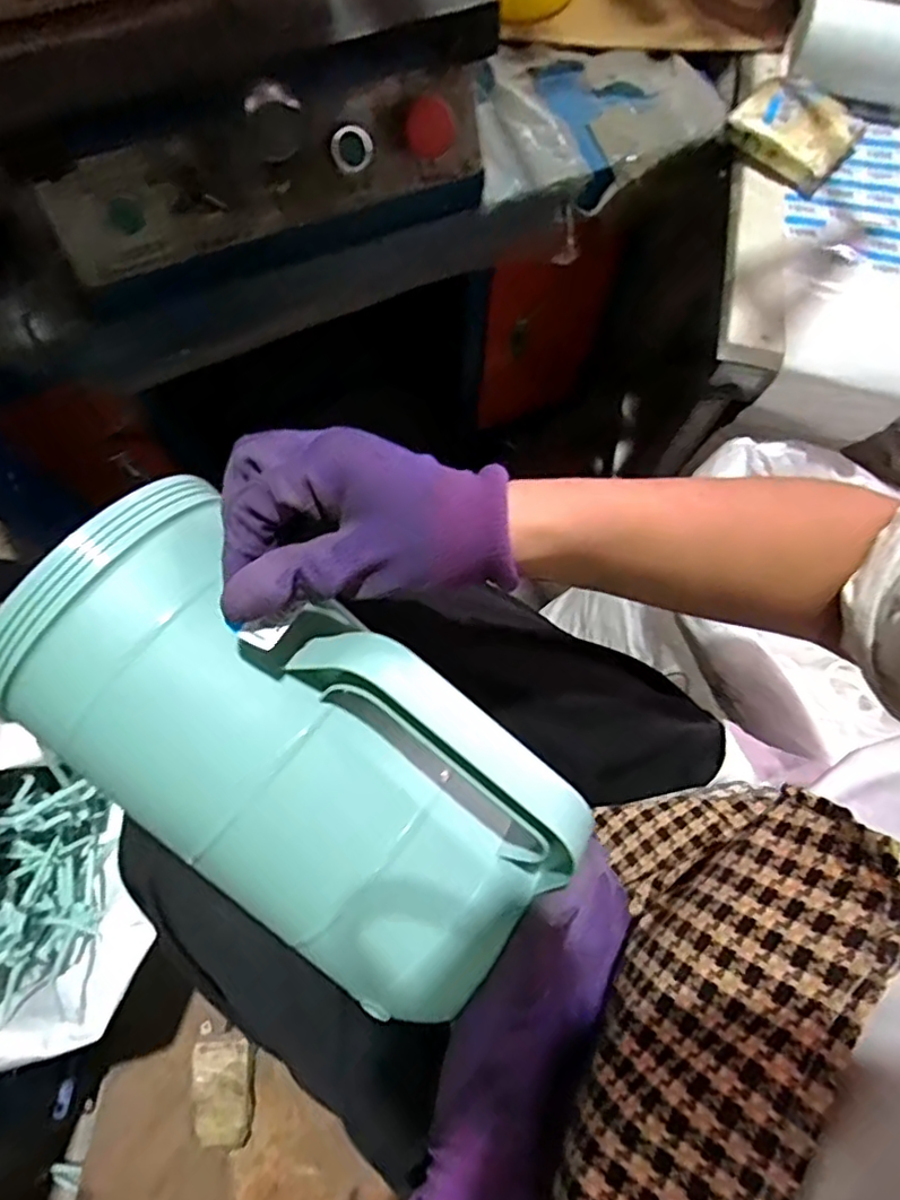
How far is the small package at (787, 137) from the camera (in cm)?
58.7
